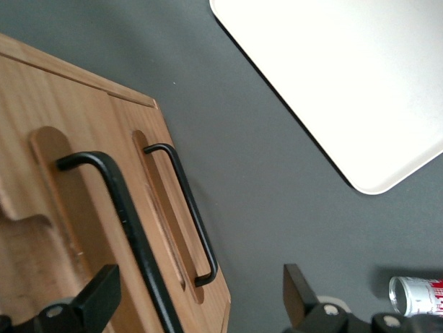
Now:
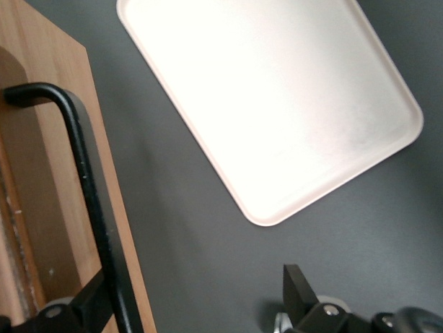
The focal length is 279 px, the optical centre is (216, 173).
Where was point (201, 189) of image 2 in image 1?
[306, 166]
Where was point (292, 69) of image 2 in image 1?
[390, 37]
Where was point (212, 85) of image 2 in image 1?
[309, 65]
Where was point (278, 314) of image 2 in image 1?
[392, 278]
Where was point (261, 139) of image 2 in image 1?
[362, 111]
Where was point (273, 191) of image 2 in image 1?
[378, 160]
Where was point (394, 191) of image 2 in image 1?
out of view
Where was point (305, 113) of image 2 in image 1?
[406, 79]
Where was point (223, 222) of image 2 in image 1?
[329, 195]
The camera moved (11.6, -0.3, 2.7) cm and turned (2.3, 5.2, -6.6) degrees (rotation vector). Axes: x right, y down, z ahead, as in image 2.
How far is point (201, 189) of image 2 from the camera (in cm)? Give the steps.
Same point in image 1: (306, 166)
Lens distortion: small
Without the rotation = (306, 166) rotated by (-2.3, -5.2, 6.6) degrees = (278, 186)
Shift in x = 278 - 201 = 77 px
Pixels from centre = 278 - 216 = 62 px
Depth = (focal length * move right - pixels from centre * move ahead) / shift = (279 * 11.6 - 62 * 2.7) / 77 = (3236.4 - 167.4) / 77 = 3069 / 77 = 39.9 cm
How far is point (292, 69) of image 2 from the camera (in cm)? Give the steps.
Same point in image 1: (390, 37)
Lens distortion: small
Without the rotation = (390, 37) rotated by (-2.3, -5.2, 6.6) degrees = (367, 75)
Shift in x = 367 - 292 = 75 px
Pixels from centre = 367 - 216 = 151 px
Depth = (focal length * move right - pixels from centre * move ahead) / shift = (279 * 11.6 - 151 * 2.7) / 75 = (3236.4 - 407.7) / 75 = 2828.7 / 75 = 37.7 cm
